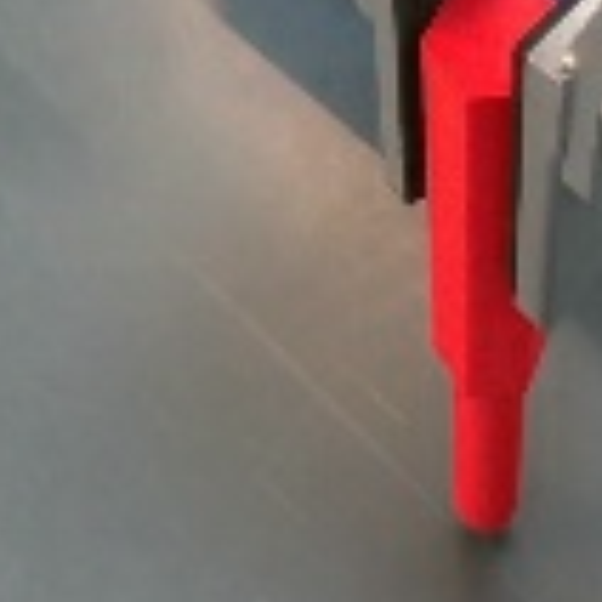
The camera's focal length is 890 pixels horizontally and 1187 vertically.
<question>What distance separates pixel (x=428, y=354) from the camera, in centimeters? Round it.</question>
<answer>23 centimeters.</answer>
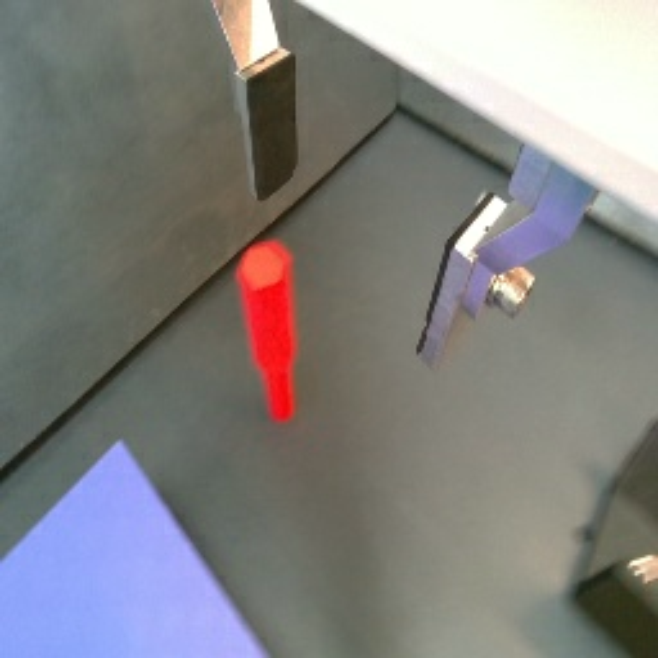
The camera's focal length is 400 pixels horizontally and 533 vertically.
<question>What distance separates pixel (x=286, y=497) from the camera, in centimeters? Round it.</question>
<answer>24 centimeters.</answer>
